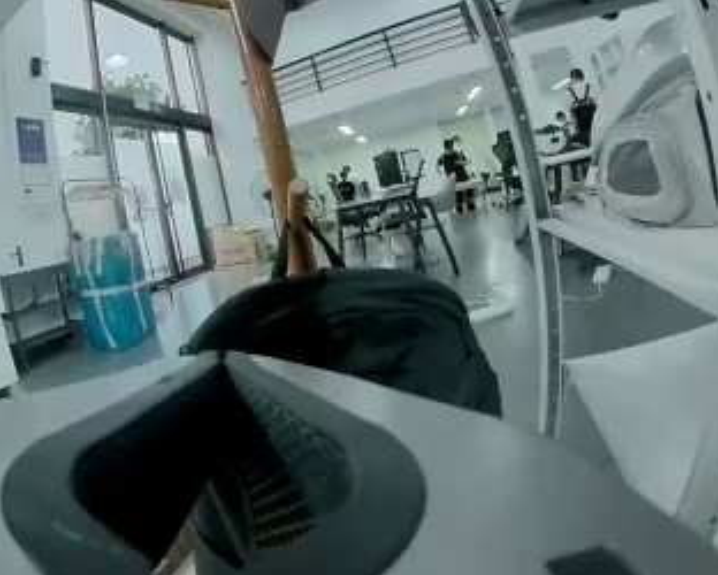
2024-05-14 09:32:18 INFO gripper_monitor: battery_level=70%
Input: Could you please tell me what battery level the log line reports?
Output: The log line reports a battery level of 70%.
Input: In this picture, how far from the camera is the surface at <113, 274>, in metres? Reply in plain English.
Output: The distance from the camera to the surface at <113, 274> comes out to 2.18 m.
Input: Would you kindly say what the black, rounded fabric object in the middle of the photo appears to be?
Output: It appears to be a black backpack hanging up.
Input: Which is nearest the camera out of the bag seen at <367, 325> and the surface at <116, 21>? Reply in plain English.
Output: Comparing the bag seen at <367, 325> and the surface at <116, 21>, the smaller distance from the camera belongs to the bag seen at <367, 325>.
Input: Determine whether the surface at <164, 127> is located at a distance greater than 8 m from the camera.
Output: no
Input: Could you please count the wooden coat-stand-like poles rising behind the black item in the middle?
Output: One wooden pole.
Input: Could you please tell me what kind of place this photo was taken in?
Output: It looks like a bright indoor workspace with tall windows, desks and shelving.
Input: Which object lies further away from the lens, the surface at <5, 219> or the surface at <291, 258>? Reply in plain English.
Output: Between the surface at <5, 219> and the surface at <291, 258>, the object deeper in the scene is the surface at <5, 219>.
